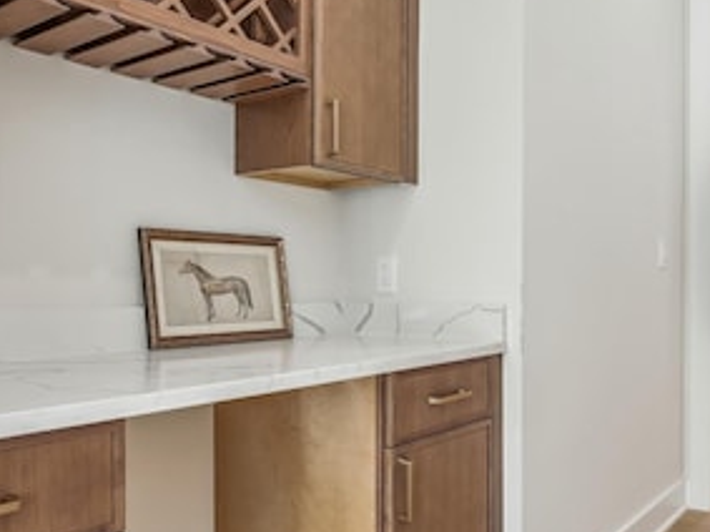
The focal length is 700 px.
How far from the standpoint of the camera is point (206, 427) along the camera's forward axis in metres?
1.87

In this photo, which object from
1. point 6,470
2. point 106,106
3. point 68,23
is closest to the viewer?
point 6,470

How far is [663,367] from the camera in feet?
8.78

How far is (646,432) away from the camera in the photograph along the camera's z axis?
2.51 metres

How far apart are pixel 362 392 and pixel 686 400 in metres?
2.02

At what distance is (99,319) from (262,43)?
0.72 metres

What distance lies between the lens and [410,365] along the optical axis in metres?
1.52

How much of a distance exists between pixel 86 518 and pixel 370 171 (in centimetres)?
113

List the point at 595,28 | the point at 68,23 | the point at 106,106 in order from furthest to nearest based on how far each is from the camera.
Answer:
the point at 595,28
the point at 106,106
the point at 68,23

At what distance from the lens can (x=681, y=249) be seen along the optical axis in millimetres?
2900

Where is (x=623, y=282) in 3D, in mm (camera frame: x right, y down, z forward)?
(958, 59, 2351)

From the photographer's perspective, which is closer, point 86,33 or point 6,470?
point 6,470

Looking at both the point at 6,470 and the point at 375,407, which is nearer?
the point at 6,470

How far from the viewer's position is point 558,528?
1.94m

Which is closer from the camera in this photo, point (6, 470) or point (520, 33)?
point (6, 470)

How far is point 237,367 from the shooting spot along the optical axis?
135cm

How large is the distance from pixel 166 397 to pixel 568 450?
4.43 ft

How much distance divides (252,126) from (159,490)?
943mm

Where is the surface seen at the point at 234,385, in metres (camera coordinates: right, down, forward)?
(-0.18, 0.20, 1.17)

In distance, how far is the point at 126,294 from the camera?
68.1 inches

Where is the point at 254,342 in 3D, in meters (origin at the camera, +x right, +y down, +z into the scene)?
(-0.25, 0.21, 1.91)

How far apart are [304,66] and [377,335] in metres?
0.80

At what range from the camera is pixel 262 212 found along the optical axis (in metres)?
2.03
